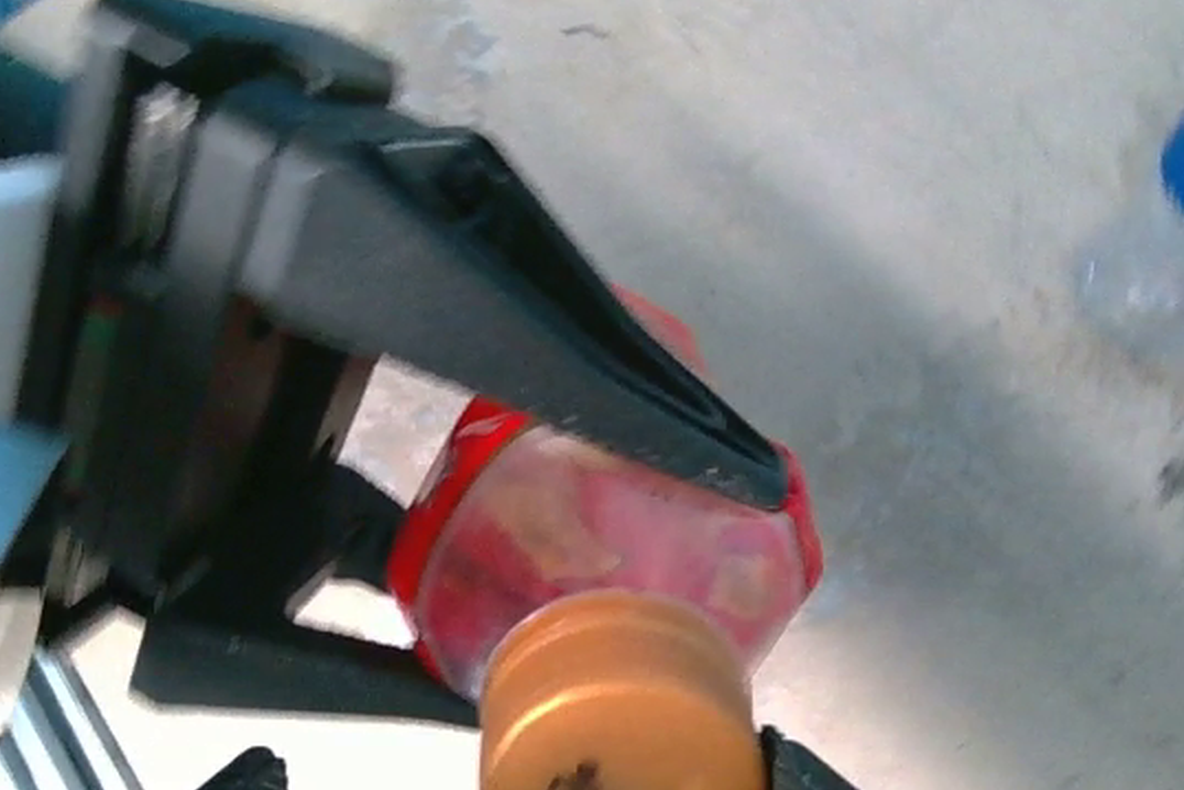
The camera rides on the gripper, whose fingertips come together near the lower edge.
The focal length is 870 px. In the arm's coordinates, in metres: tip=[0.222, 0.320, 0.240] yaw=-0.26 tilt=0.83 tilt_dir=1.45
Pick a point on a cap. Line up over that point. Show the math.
Cap: pixel (621, 747)
Where the gripper would land: (519, 788)
Offset right in the image ≈ 0.013 m
Offset up in the image ≈ 0.003 m
Image right, in the arm's axes = (cos(yaw), sin(yaw)) = (cos(-0.26), sin(-0.26)) = (0.966, -0.257)
Image up, in the arm's axes = (-sin(yaw), cos(yaw)) = (0.257, 0.966)
Move = offset right * image right + offset up * image up = 0.013 * (0.966, -0.257) + 0.003 * (0.257, 0.966) = (0.013, 0.000) m
Goal = tip + move = (0.222, 0.320) + (0.013, 0.000) = (0.235, 0.320) m
Length of the move = sqrt(0.013^2 + 0.000^2) = 0.013 m
Lined up before the move (within 0.02 m)? 0.013 < 0.02, so yes
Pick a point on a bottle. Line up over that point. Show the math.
Bottle: pixel (538, 549)
Where the gripper would land: (519, 788)
Offset right in the image ≈ 0.001 m
Offset up in the image ≈ 0.031 m
Image right, in the arm's axes = (cos(yaw), sin(yaw)) = (cos(-0.26), sin(-0.26)) = (0.966, -0.257)
Image up, in the arm's axes = (-sin(yaw), cos(yaw)) = (0.257, 0.966)
Move = offset right * image right + offset up * image up = 0.001 * (0.966, -0.257) + 0.031 * (0.257, 0.966) = (0.009, 0.030) m
Goal = tip + move = (0.222, 0.320) + (0.009, 0.030) = (0.231, 0.350) m
Length of the move = sqrt(0.009^2 + 0.030^2) = 0.031 m
Lined up before the move (within 0.02 m)? 0.031 >= 0.02, so no
